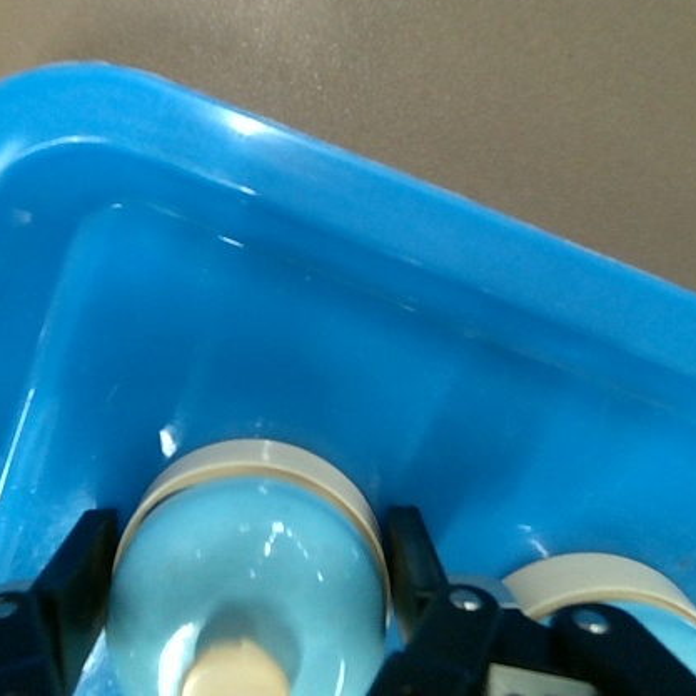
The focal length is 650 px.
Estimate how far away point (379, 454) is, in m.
0.15
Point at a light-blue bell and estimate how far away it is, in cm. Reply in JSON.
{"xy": [249, 564], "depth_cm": 11.9}
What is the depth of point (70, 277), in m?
0.14
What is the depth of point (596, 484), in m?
0.15
